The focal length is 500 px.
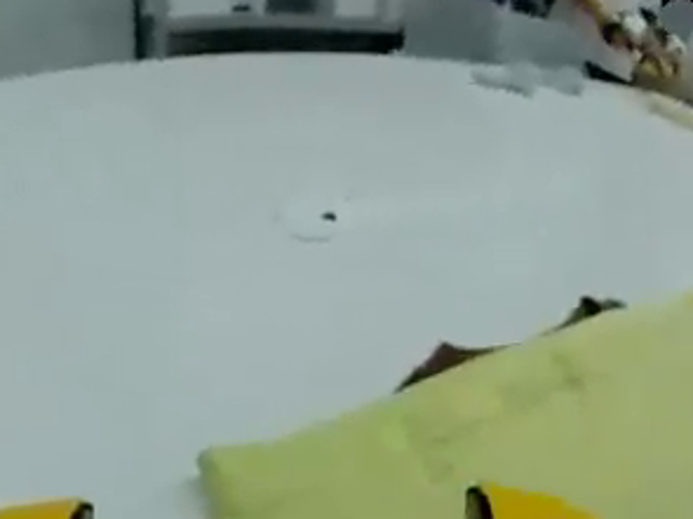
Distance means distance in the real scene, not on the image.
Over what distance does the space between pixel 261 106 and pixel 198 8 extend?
57.52 inches

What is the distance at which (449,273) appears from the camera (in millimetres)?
301

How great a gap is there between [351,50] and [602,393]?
2.722 m

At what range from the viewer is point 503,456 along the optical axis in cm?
18.5

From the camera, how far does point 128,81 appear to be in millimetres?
617

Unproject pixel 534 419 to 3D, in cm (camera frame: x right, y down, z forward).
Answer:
(8.5, 7.0, 20.4)

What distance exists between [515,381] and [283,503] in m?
0.124

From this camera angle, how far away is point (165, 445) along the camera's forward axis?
0.563ft

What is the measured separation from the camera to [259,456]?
0.168m

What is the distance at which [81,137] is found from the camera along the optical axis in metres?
0.422

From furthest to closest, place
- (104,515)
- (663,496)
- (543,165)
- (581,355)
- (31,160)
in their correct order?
(543,165) > (31,160) > (581,355) > (663,496) > (104,515)

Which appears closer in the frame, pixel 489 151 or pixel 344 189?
pixel 344 189

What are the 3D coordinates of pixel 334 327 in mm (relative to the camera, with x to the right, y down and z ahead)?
(-6, 34, 246)

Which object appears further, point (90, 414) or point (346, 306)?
point (346, 306)

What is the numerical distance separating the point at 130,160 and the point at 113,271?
166 millimetres

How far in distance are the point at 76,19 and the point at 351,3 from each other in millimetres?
1296

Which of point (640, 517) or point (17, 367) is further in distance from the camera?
point (17, 367)

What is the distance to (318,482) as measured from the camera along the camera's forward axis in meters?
0.167

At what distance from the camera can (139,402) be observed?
18.6cm

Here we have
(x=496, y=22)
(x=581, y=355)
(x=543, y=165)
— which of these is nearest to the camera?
(x=581, y=355)

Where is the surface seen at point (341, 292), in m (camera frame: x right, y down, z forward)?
(-0.002, 0.018, 0.270)

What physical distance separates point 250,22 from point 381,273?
178.8cm

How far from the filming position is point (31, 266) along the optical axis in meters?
0.249
